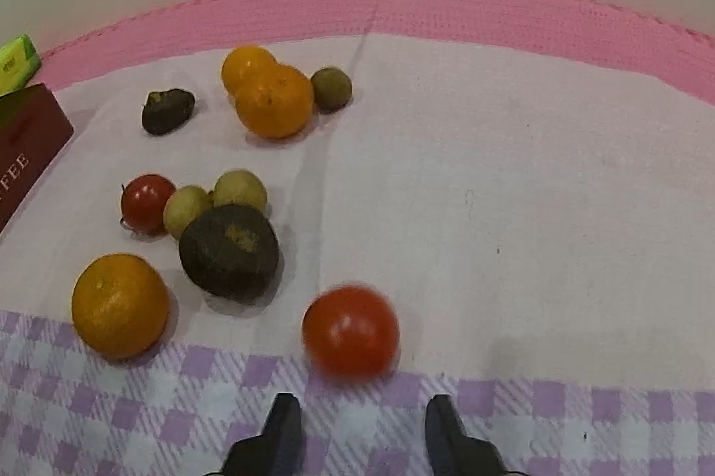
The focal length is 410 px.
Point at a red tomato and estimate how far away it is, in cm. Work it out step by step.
Pixel: (349, 327)
Edge pixels: (302, 332), (399, 332)
Span in pixels = 399 - 302 = 97 px
True span ~ 2.9 cm
Depth = focal length * true span / span in pixels = 410 * 2.9 / 97 = 12.3 cm
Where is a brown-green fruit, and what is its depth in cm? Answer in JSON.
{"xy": [331, 83], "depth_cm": 19.8}
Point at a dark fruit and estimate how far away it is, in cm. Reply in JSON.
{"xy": [230, 255], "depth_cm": 13.9}
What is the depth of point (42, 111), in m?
0.209
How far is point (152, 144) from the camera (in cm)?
21.8
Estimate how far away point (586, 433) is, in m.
0.120
